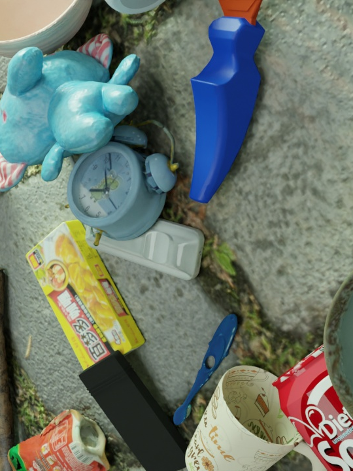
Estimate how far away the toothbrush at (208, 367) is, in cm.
56.9
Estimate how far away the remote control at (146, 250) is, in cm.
58.8
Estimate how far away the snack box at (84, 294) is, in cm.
63.9
